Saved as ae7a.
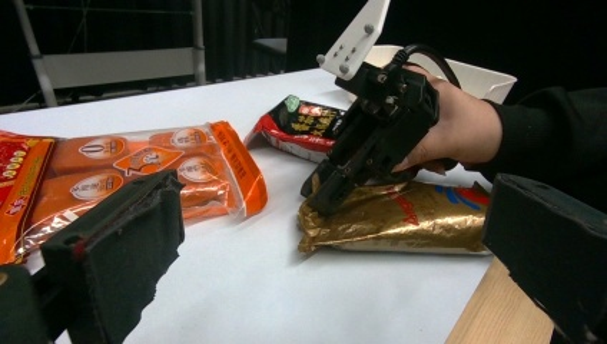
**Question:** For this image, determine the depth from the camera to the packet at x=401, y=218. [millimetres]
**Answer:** 246 mm

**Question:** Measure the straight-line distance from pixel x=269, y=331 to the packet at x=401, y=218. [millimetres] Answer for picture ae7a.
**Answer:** 130 mm

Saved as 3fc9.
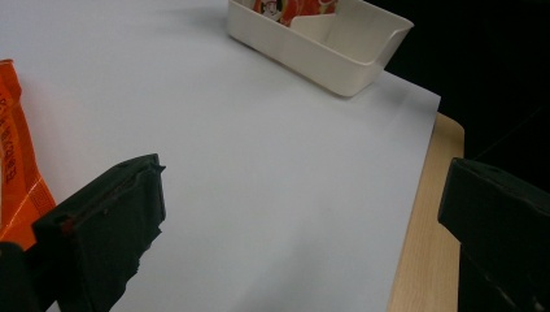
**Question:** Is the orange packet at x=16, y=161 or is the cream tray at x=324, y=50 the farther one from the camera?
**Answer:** The cream tray

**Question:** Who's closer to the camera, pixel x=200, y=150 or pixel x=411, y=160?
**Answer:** Pixel x=200, y=150

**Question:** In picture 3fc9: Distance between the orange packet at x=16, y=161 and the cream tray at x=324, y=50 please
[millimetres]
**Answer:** 295 mm

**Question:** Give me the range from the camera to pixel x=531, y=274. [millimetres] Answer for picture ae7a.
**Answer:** 72 mm

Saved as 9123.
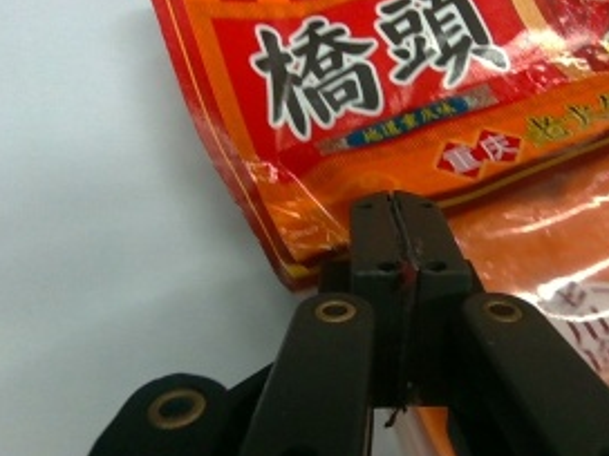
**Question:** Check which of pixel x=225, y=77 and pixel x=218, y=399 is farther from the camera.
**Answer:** Pixel x=225, y=77

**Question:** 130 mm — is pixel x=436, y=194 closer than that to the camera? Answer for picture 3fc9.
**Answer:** Nope

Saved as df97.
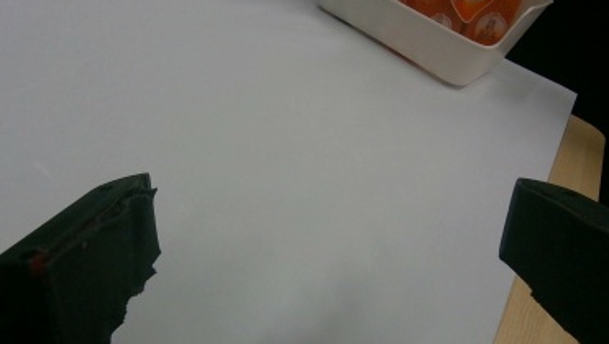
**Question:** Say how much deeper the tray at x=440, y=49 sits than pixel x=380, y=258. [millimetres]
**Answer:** 169 mm

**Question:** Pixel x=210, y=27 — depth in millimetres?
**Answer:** 334 mm

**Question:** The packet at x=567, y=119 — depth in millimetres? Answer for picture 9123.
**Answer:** 109 mm

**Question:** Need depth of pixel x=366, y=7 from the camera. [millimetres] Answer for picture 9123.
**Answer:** 113 mm

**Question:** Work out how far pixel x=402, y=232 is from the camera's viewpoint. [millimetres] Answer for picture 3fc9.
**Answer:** 216 mm

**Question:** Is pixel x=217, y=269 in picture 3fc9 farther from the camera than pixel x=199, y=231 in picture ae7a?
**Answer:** Nope

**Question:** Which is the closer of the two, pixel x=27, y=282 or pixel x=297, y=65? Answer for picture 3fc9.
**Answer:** Pixel x=27, y=282

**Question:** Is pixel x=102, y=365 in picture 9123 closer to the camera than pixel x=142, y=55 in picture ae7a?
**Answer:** Yep

